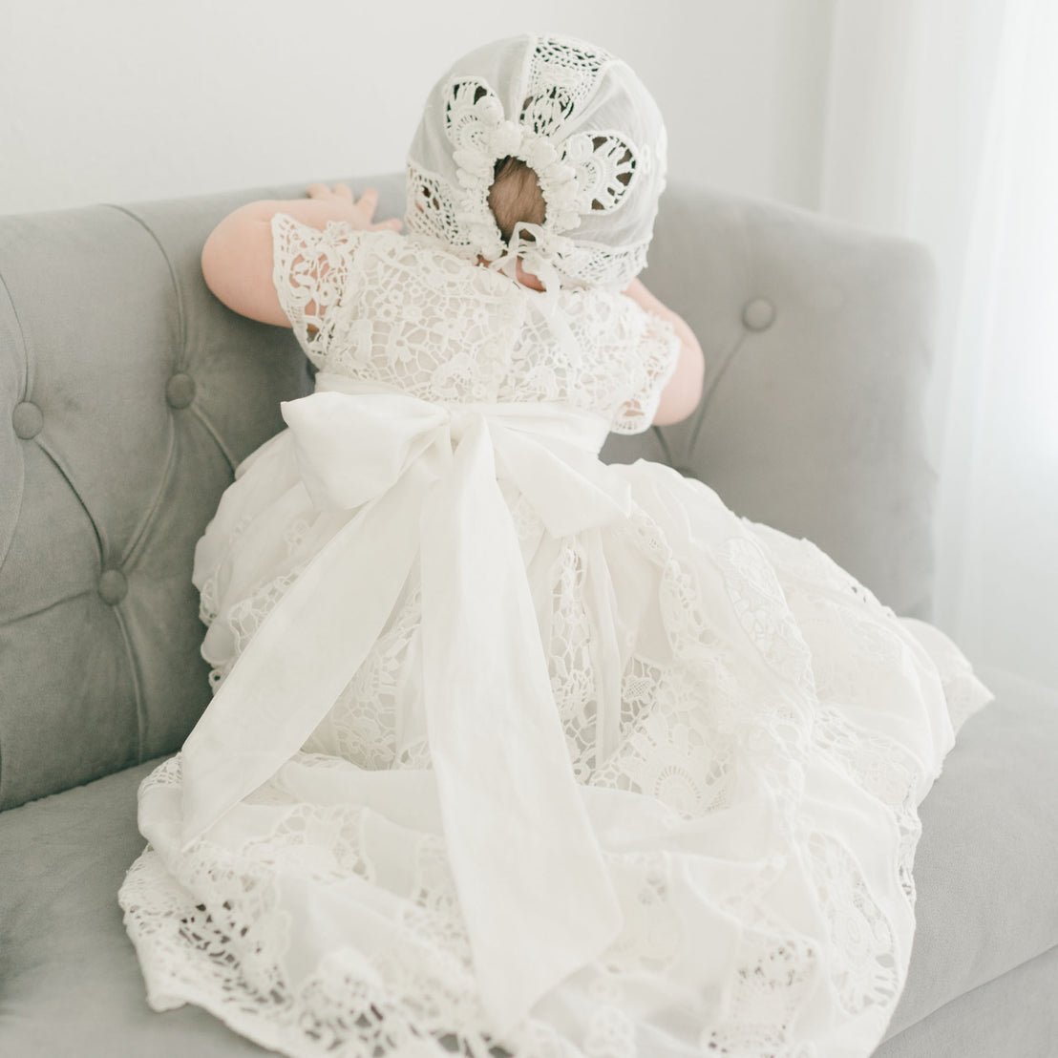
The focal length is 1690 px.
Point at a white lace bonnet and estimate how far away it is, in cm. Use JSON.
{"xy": [561, 151], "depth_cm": 95.9}
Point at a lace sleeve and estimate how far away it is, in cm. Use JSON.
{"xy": [314, 280], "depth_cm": 102.2}
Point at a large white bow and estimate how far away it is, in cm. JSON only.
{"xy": [462, 655], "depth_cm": 89.7}
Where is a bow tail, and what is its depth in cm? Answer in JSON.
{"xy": [502, 751], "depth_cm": 88.3}
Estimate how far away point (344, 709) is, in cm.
95.4
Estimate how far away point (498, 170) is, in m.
0.982
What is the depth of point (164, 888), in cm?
89.4
